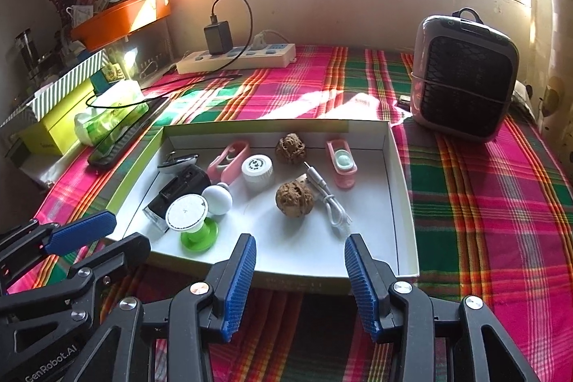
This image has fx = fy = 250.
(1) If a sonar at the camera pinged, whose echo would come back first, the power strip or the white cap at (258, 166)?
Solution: the white cap
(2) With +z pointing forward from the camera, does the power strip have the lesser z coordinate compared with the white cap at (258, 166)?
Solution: no
